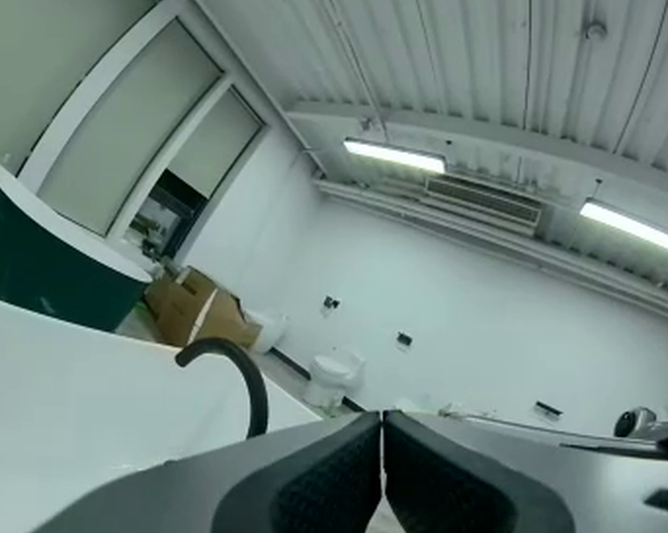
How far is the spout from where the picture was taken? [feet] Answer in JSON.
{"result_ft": 1.2}
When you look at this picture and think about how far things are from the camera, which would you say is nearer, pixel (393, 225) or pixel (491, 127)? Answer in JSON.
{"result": "pixel (491, 127)"}
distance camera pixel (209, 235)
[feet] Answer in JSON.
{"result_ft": 11.4}
